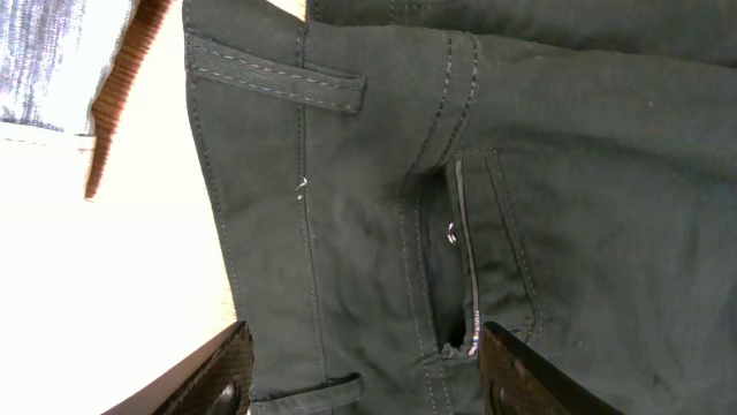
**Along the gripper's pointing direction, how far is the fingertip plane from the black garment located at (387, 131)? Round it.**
5 cm

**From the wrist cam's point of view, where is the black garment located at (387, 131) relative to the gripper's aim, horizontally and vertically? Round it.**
right 1 cm and up 4 cm

